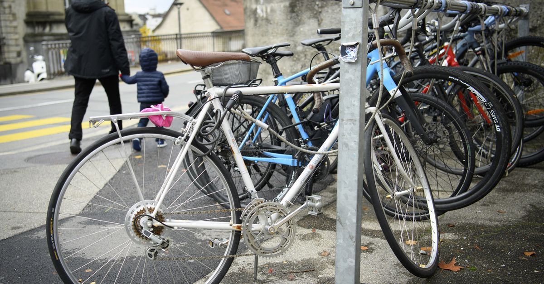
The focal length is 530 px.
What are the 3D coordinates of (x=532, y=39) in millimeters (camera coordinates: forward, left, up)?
(5340, -2638, 1042)

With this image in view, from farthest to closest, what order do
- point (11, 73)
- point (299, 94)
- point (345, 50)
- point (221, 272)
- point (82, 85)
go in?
point (11, 73) > point (82, 85) > point (299, 94) > point (221, 272) > point (345, 50)

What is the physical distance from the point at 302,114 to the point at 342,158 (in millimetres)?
1695

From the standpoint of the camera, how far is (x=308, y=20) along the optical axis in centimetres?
761

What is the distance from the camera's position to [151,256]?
2920 mm

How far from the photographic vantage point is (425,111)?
13.3 feet

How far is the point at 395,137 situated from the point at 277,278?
1.16 m

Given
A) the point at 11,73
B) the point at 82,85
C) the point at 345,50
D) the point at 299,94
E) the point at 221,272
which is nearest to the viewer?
the point at 345,50

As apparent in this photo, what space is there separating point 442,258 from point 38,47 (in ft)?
90.2

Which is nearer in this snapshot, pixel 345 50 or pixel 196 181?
pixel 345 50

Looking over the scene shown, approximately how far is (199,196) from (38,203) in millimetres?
1517

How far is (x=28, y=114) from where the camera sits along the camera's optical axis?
11.9m

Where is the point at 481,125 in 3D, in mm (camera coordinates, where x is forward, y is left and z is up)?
(4441, -1762, 141)

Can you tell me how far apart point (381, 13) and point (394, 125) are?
368 cm

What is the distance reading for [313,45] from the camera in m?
4.75

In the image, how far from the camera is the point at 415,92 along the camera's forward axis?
3932mm

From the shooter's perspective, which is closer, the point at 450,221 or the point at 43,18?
the point at 450,221

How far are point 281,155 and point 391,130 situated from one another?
3.57 feet

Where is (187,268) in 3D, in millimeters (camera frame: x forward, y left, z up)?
(3459, 558, -830)

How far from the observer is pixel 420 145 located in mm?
3738

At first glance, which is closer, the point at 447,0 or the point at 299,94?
the point at 447,0

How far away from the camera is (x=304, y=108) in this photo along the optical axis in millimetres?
4801

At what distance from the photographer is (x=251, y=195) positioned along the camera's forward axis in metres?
3.22
